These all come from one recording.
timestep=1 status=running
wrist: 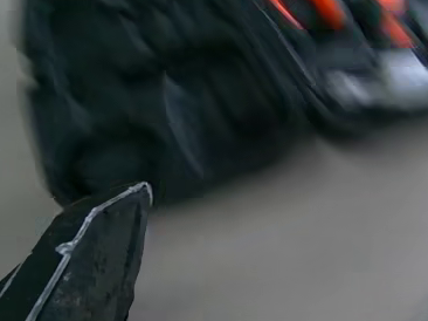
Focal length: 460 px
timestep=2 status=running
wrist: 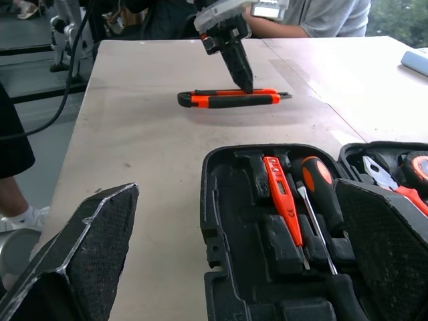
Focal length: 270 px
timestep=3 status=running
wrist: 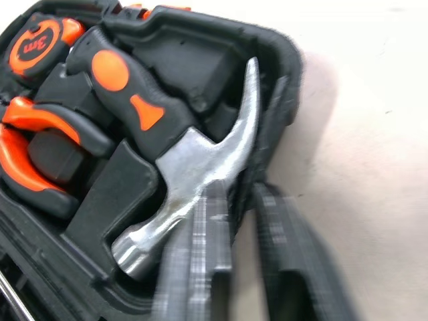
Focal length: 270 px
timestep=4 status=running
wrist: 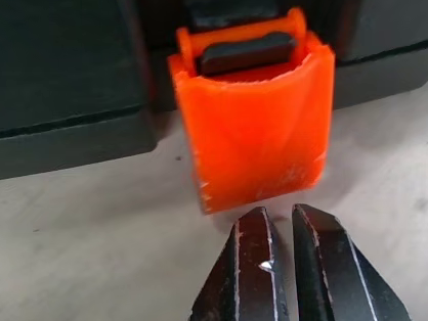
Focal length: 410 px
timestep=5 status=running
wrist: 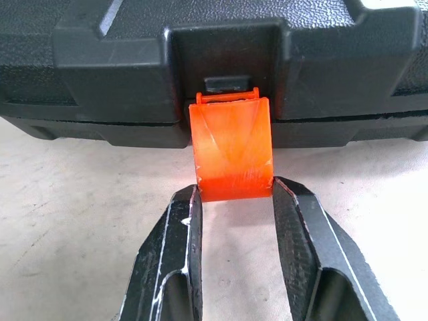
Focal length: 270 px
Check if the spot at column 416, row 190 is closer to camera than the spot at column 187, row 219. no
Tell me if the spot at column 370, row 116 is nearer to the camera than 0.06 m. no
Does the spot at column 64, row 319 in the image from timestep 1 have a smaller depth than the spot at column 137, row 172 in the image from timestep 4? yes
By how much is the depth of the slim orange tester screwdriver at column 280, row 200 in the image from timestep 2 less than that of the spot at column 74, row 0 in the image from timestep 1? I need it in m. 0.120 m
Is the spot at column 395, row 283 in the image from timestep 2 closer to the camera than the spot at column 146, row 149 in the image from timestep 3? yes
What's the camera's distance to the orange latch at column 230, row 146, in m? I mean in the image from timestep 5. ~0.088 m
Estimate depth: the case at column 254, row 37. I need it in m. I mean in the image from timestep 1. ~0.281 m
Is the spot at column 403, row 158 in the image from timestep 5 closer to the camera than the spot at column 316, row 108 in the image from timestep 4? no
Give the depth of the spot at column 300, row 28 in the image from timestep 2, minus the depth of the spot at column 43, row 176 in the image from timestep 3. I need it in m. 0.755 m
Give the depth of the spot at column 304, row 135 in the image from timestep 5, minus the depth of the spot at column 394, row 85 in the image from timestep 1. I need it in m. -0.141 m
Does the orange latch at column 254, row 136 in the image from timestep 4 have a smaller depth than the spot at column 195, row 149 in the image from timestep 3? yes
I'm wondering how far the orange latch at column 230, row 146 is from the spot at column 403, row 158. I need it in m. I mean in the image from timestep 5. ~0.086 m
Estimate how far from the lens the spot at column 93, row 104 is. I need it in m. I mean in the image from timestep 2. ~0.387 m
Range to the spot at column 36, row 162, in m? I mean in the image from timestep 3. ~0.134 m
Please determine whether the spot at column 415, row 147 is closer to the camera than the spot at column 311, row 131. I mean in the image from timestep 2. yes
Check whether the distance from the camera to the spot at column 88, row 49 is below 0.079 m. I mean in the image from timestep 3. no
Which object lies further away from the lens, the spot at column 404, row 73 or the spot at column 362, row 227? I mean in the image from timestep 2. the spot at column 404, row 73
